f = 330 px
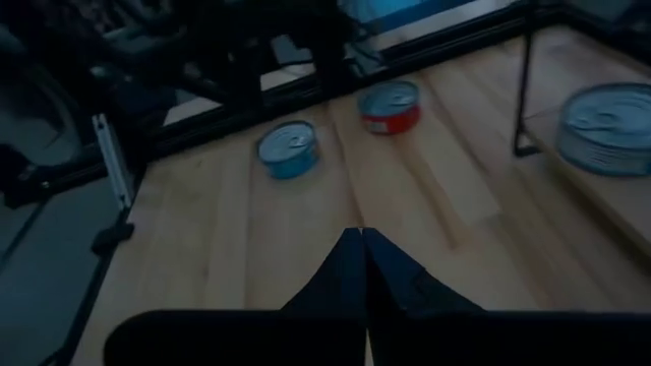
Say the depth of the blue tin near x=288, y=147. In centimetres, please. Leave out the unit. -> 44.1
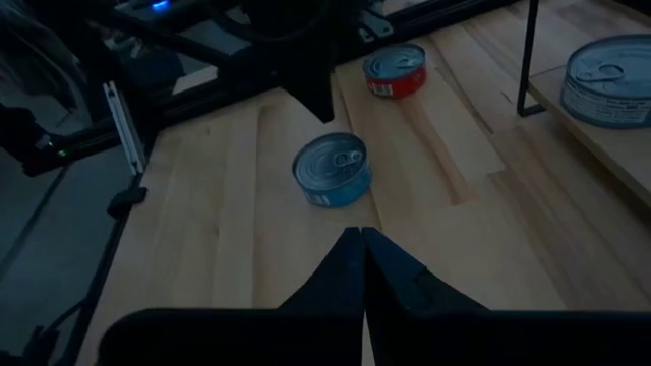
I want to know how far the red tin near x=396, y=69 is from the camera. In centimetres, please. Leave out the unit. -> 44.2
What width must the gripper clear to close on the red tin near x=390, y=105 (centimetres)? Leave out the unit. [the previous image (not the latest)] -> 8.1
